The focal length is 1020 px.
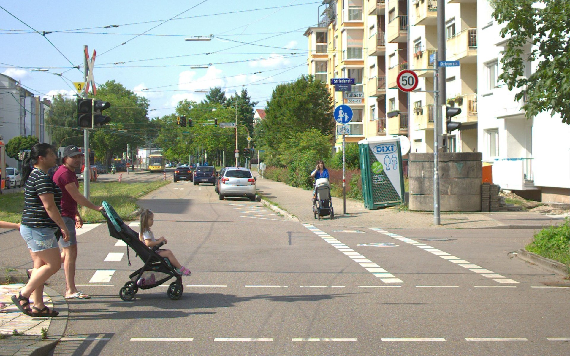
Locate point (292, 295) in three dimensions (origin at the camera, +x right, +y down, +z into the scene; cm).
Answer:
(11, 138, 1159)

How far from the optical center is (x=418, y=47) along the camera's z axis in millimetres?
58201

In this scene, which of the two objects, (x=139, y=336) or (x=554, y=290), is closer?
(x=139, y=336)

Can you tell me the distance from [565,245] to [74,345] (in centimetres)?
935

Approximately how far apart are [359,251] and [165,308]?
766 centimetres

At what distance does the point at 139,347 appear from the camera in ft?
27.1

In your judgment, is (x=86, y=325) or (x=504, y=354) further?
(x=86, y=325)

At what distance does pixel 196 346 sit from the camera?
828cm

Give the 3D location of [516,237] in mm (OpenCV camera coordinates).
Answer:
(4973, 1339, 21671)

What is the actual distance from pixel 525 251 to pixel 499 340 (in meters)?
9.73

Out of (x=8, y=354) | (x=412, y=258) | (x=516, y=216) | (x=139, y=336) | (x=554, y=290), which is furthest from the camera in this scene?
(x=516, y=216)

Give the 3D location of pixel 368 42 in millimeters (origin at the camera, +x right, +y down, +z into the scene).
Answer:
(6297, -9710, 75114)

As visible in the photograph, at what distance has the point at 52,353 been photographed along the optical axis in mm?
7774

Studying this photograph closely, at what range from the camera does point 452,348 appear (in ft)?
26.7

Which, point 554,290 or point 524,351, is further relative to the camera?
point 554,290

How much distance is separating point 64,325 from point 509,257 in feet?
31.2

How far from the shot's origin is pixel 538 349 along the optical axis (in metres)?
8.13

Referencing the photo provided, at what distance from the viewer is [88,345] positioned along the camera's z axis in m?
8.30

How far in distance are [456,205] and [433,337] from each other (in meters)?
21.2

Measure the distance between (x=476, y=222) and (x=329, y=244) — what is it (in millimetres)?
8477

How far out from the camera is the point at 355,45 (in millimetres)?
75138

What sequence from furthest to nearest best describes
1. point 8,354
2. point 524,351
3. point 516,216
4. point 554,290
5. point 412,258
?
point 516,216, point 412,258, point 554,290, point 524,351, point 8,354

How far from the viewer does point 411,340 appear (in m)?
8.55
